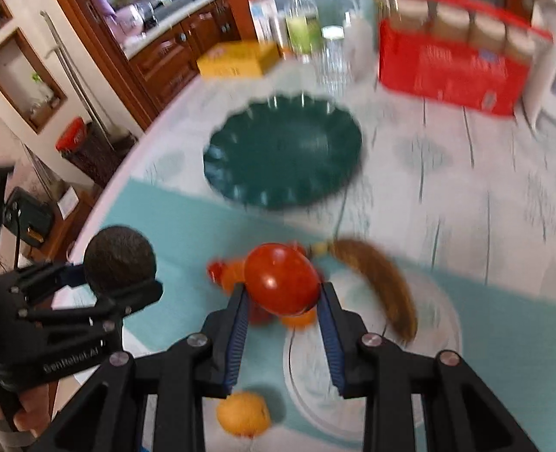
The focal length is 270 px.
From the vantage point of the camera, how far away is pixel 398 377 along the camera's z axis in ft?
0.191

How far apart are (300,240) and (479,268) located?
236 millimetres

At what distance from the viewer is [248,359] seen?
0.272 meters

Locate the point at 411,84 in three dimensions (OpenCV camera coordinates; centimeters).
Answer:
(24.0, -25.4, 38.2)

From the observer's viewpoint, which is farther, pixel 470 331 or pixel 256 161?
pixel 256 161

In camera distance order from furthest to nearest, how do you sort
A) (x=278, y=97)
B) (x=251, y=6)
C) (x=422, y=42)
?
(x=251, y=6)
(x=278, y=97)
(x=422, y=42)

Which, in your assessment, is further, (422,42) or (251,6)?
(251,6)

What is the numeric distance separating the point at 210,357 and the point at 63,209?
1522 millimetres

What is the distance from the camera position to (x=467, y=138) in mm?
343

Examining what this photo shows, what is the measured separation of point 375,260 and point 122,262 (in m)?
0.233

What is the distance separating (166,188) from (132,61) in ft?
3.595

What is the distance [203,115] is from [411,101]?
0.410 meters

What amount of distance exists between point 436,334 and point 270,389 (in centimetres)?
19.5

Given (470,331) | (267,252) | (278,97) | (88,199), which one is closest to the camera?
(267,252)

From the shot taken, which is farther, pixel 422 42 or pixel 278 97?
pixel 278 97

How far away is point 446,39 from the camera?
0.264 m

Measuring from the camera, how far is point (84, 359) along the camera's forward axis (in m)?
0.093

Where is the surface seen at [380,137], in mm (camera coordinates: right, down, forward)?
(161, -138, 376)

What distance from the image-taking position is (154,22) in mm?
1019

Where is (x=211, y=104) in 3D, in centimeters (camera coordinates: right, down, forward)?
(-14.2, -25.7, 50.8)

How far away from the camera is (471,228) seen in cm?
28.0

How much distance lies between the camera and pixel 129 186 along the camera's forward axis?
1.474 feet

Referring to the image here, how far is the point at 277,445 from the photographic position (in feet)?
0.714
